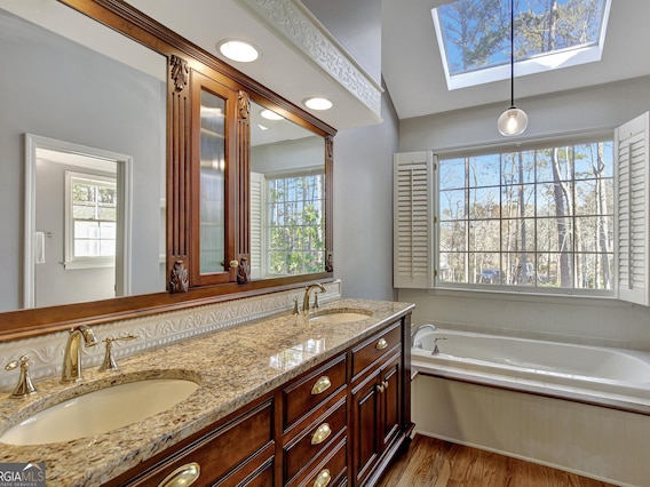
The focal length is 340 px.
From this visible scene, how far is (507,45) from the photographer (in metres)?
2.73

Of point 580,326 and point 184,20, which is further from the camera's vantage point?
point 580,326

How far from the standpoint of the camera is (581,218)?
9.03 feet

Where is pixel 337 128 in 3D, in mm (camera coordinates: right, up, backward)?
(87, 790, -2315)

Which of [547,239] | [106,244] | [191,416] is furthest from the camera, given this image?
[547,239]

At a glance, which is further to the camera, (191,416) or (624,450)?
(624,450)

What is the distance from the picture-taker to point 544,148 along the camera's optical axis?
288cm

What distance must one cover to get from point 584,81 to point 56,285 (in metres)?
3.59

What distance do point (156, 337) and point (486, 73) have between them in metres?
3.21

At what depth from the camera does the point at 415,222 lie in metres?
3.28

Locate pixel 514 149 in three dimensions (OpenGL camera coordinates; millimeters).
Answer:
(1729, 860, -2999)

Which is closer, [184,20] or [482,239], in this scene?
[184,20]

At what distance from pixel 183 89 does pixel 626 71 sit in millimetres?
3163

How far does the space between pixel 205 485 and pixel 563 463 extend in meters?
2.13

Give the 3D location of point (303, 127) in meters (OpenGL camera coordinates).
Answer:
(-0.13, 0.71, -2.07)

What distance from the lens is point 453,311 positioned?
321cm

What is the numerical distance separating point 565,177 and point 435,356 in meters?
1.92

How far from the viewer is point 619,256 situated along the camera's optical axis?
2.51m

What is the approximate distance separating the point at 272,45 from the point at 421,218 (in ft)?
7.60

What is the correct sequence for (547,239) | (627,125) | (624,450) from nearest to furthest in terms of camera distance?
1. (624,450)
2. (627,125)
3. (547,239)

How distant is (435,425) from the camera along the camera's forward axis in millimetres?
2251

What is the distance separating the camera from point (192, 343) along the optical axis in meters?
1.26

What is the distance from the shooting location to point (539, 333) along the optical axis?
2841mm
